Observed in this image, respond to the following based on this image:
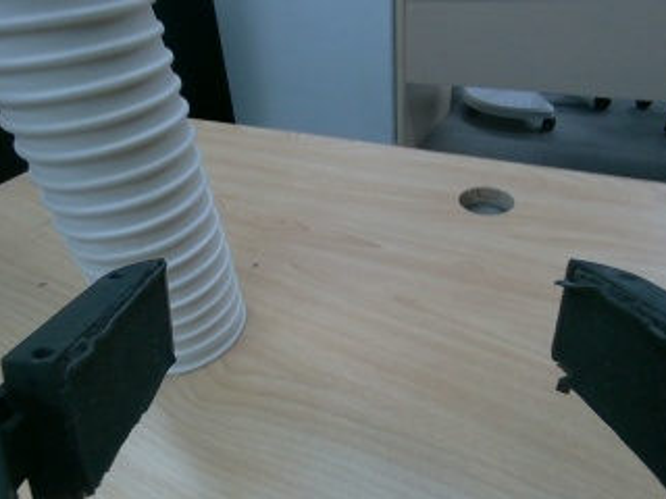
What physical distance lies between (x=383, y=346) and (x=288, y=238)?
0.486 ft

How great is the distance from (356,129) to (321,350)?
1.549 metres

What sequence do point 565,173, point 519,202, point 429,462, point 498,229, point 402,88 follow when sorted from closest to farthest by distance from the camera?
point 429,462
point 498,229
point 519,202
point 565,173
point 402,88

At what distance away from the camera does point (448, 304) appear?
32.1cm

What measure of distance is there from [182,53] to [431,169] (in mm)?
1175

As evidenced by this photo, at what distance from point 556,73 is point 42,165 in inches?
56.90

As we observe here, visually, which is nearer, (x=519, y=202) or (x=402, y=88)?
(x=519, y=202)

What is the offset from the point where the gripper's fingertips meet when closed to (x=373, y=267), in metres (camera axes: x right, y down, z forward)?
(0.026, 0.006, 0.247)

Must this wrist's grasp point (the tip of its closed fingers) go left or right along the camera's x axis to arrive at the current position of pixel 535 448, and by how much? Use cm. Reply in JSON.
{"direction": "right", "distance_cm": 9.9}

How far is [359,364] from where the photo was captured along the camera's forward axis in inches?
11.24

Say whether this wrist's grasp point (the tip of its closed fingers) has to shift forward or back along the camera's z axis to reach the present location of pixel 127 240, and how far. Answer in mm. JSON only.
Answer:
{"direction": "forward", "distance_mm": 115}

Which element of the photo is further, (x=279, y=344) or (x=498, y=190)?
(x=498, y=190)

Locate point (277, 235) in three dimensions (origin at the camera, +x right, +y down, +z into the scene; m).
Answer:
(-0.050, -0.012, 0.406)

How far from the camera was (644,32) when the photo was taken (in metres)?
1.158

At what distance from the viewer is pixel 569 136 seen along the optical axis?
5.823 ft

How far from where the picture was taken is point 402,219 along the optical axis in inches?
16.15

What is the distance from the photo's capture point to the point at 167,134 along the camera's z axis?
0.219 m

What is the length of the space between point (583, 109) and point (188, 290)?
2147 millimetres

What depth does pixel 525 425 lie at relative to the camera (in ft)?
0.802

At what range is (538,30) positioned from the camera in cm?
128.0

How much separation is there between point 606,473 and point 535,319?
103 mm

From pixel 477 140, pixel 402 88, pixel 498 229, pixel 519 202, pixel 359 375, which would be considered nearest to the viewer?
pixel 359 375

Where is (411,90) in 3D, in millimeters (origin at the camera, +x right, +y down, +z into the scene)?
(283, -579, 1649)

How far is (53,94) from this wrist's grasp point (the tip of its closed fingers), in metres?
0.159

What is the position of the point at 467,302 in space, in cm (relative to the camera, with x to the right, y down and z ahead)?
(9.5, 3.8, 32.1)

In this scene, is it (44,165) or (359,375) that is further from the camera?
(359,375)

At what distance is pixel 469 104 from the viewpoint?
6.503 ft
